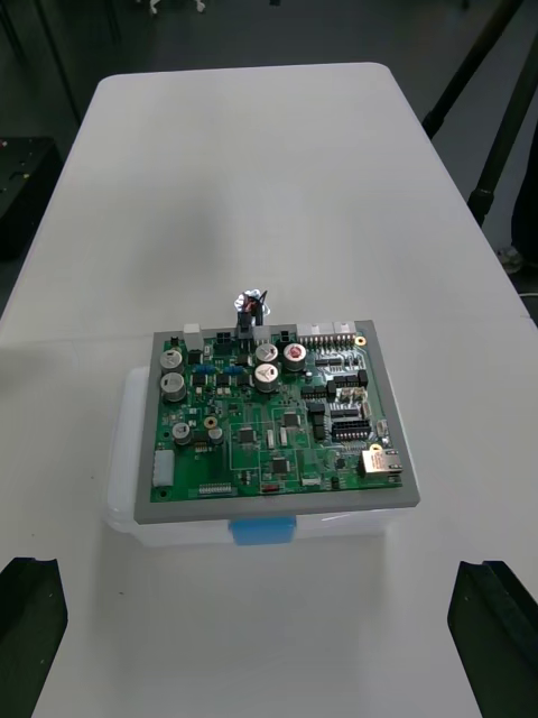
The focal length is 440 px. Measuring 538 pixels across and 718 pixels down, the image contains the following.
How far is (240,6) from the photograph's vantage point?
3.808m

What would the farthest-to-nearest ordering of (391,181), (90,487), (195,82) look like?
1. (195,82)
2. (391,181)
3. (90,487)

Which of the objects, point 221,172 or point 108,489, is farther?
point 221,172

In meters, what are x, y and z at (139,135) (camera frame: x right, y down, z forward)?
(-0.255, -0.467, 0.908)

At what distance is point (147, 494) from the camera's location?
0.300 meters

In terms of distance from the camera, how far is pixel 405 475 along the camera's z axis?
30.3 centimetres

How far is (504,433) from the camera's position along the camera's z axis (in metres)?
0.474

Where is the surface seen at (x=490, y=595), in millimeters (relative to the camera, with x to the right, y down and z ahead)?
(45, 46, 85)

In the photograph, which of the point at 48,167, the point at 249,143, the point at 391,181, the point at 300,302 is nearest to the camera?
the point at 300,302

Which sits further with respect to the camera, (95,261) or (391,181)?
(391,181)

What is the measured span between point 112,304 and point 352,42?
3.625 meters

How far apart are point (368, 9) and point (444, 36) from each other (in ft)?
2.708

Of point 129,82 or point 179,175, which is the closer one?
point 179,175

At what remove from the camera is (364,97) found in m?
1.003

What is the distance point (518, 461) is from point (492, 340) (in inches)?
6.68

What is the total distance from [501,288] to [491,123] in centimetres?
244.3

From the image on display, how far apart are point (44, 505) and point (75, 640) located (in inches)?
4.98

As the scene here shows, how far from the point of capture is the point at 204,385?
351mm

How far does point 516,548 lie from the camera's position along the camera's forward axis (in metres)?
0.397

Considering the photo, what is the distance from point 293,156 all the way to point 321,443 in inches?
27.15

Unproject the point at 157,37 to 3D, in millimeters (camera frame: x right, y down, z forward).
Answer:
(-819, -2511, 3390)

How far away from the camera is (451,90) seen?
44.62 inches

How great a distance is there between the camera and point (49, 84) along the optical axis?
2881mm
